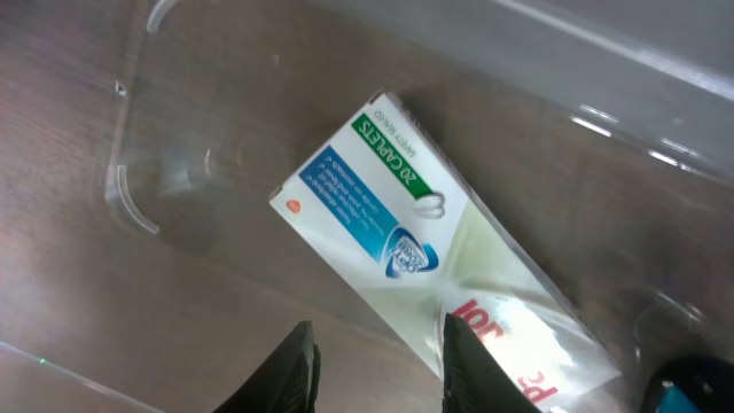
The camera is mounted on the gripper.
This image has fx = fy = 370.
distance from camera to pixel 310,280?
Pixel 310,280 lies at roughly 15.8 cm from the camera.
distance from camera to pixel 632,125?
Pixel 632,125 lies at roughly 13.1 cm from the camera.
distance from camera to pixel 184,17?
Pixel 184,17 lies at roughly 13.8 cm from the camera.
distance from camera to pixel 376,172?
Pixel 376,172 lies at roughly 11.3 cm from the camera.
distance from camera to pixel 616,49?
Pixel 616,49 lies at roughly 12.6 cm from the camera.
distance from camera to pixel 173,288?
Pixel 173,288 lies at roughly 16.6 cm from the camera.
From where this photo was taken, how far away is pixel 426,115?
From the viewpoint of this photo, pixel 426,115 is 13.7 cm away.
What's the distance between pixel 310,280 and pixel 632,125?
A string stretched from pixel 310,280 to pixel 632,125 would measure 13.5 cm.
